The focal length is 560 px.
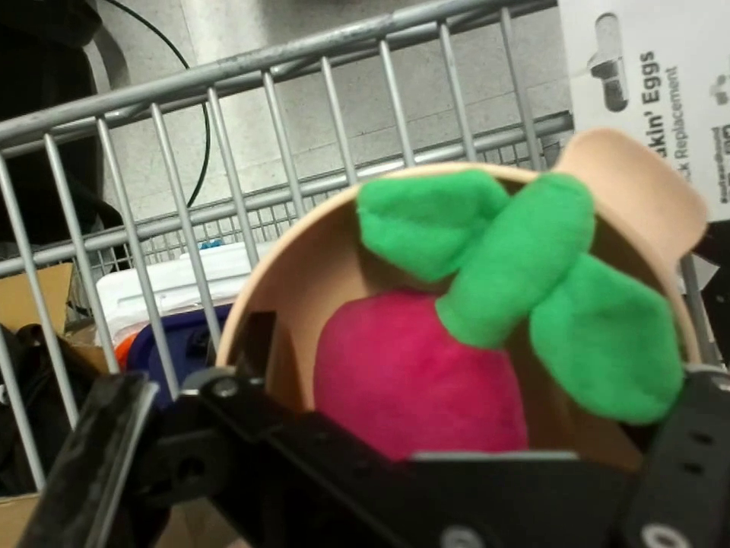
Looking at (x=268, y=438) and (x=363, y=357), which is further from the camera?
(x=363, y=357)

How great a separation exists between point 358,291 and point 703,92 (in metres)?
0.111

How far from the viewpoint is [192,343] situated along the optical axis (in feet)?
1.785

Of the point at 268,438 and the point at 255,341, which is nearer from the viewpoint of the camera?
the point at 268,438

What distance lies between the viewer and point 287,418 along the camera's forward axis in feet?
0.316

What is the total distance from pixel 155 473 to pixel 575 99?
0.154 metres

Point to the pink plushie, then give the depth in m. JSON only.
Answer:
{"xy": [468, 320], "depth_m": 0.141}

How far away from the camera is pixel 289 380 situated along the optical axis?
0.158m

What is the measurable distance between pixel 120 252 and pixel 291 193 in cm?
73.7

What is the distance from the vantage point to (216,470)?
11.4 cm

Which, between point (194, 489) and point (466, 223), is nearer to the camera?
point (194, 489)

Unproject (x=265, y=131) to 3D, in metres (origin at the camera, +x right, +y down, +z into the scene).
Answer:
(-0.159, -0.226, 0.876)

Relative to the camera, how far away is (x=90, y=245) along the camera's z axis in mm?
193

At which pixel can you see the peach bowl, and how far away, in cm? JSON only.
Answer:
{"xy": [309, 286], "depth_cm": 16.7}

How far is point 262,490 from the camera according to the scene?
0.096m

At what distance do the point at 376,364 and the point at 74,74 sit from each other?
2.545 ft

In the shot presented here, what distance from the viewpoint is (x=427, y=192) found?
0.456 ft

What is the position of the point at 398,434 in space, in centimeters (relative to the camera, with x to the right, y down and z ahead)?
(0.8, 4.1, 14.3)

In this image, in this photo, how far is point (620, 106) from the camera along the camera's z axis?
168 millimetres
